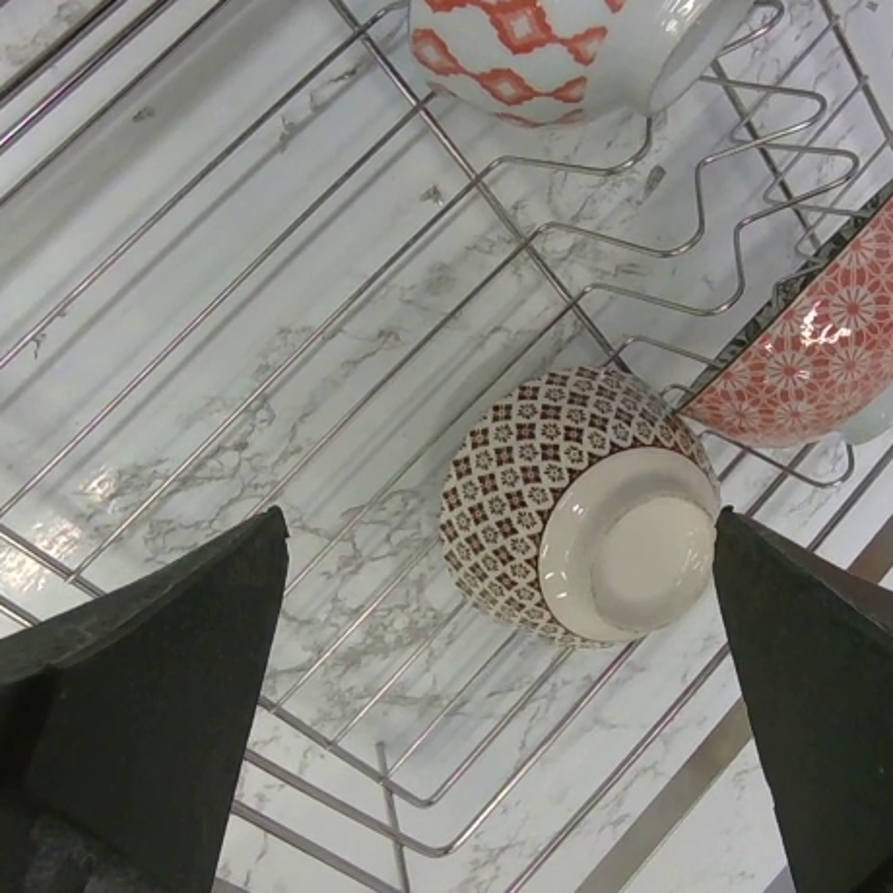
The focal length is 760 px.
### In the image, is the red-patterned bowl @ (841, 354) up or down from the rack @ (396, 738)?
Up

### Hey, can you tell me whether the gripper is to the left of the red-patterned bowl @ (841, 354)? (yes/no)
Yes

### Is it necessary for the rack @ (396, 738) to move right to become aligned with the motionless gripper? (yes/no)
Yes

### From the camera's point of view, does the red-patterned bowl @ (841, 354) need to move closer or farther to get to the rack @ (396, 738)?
Farther

